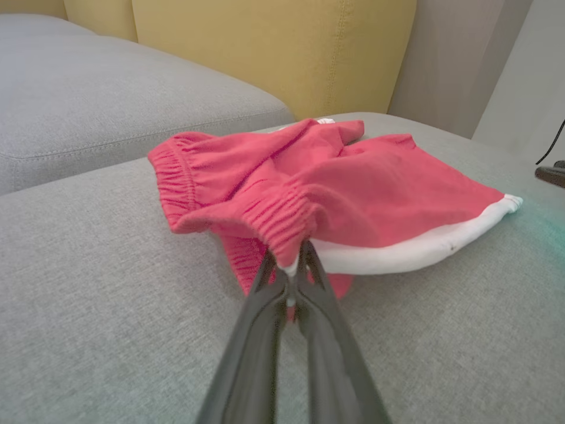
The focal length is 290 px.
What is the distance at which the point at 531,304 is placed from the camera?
0.590 feet

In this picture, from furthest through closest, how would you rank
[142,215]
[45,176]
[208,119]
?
1. [208,119]
2. [45,176]
3. [142,215]

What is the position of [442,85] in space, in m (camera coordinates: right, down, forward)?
(0.421, -0.333, 0.753)

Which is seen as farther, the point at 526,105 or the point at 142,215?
the point at 526,105

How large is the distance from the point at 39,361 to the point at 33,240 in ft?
0.318

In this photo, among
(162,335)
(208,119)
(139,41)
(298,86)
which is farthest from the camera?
(139,41)

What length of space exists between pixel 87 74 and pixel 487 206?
0.717 meters

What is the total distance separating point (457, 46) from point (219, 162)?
0.802 meters

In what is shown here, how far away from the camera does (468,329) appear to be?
0.156 metres

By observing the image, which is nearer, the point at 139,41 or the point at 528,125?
the point at 528,125

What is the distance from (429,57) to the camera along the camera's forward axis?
0.752m

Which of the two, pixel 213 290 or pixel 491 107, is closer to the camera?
pixel 213 290

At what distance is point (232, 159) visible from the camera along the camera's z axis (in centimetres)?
17.5

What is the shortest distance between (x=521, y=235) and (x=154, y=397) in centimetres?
29.9

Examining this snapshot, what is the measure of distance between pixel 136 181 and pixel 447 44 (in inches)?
31.79

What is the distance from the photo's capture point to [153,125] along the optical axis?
1.561 feet

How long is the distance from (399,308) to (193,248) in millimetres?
130

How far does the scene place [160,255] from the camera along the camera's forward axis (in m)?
0.178

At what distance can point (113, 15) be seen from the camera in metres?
1.335

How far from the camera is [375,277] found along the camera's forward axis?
0.178 meters

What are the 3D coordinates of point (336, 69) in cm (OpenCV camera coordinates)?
(11.8, -31.3, 63.9)

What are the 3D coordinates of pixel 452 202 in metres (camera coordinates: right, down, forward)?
(0.143, -0.008, 0.238)

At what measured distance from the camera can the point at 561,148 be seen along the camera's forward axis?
79.3 cm
